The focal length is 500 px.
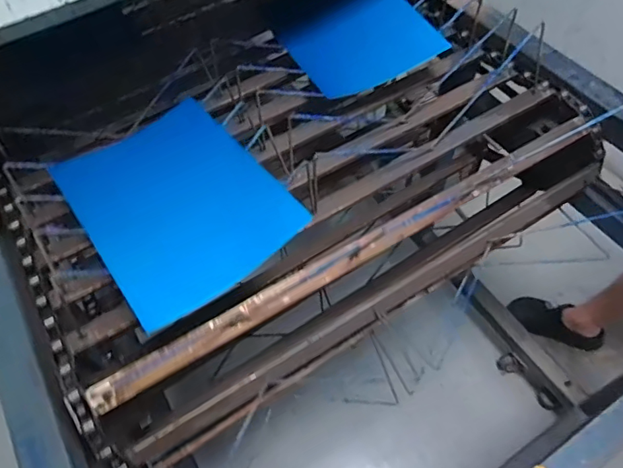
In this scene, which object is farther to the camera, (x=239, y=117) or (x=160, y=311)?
(x=239, y=117)

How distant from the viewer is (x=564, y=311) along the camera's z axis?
142.3cm

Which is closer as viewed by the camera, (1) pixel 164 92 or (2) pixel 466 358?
(1) pixel 164 92

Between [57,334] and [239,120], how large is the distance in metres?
0.370

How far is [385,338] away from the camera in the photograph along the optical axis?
54.65 inches

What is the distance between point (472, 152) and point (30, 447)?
90.9 centimetres

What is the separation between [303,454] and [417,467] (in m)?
0.308

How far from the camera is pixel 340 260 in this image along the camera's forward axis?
0.645 m

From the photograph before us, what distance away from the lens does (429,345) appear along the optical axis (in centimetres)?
141.0

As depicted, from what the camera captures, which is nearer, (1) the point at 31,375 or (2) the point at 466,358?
(1) the point at 31,375

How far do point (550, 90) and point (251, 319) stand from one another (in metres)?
0.571

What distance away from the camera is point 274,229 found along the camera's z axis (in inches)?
22.68

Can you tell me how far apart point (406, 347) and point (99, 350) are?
33.87 inches

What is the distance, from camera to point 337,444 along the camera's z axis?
1.321 m

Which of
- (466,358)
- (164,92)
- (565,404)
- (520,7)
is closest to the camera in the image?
(164,92)

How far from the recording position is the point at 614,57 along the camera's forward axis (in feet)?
5.215

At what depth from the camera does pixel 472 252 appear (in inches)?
28.20

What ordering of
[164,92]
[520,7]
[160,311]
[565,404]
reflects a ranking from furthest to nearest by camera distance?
[520,7] > [565,404] > [164,92] > [160,311]

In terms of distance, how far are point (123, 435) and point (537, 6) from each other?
5.858ft

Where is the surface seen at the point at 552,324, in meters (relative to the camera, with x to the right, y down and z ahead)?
(0.705, 0.264, 1.454)

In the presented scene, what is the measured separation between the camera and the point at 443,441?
1.352 metres

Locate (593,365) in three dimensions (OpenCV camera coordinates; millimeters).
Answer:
(780, 364, 1373)

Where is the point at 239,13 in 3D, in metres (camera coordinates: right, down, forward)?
(-0.122, -0.375, 0.846)
